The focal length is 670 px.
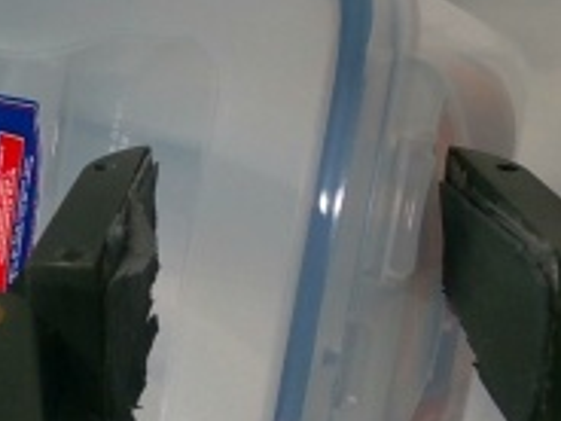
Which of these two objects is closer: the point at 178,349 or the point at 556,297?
the point at 556,297

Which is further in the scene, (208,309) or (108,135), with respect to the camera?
(108,135)

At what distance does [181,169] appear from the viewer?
0.11 meters

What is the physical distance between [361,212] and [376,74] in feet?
0.06

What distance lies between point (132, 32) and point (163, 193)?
3.6cm

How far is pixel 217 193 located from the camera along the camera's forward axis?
98mm

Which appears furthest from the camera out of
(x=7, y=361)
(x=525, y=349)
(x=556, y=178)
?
(x=556, y=178)

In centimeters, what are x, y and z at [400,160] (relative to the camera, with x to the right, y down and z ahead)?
(1.6, -0.7, 8.8)

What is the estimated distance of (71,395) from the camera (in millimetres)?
68

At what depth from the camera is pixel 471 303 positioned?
90 millimetres

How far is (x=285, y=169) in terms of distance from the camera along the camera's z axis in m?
0.09

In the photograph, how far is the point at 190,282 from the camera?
10.1 centimetres

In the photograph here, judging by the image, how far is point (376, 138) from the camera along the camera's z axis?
8.4 cm

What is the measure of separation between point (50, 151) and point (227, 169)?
0.237ft

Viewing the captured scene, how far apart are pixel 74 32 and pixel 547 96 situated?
0.377 ft

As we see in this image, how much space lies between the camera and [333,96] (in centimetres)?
8.4

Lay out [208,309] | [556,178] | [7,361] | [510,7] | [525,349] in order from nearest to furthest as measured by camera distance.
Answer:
[7,361] < [525,349] < [208,309] < [556,178] < [510,7]

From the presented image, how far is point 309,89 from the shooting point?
0.287ft

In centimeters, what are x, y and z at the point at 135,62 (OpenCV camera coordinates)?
(-2.8, -2.8, 12.3)

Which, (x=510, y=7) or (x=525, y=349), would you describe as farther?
(x=510, y=7)

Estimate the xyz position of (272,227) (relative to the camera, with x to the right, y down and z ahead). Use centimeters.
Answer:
(-0.1, 0.2, 9.0)

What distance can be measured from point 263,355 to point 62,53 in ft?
0.32
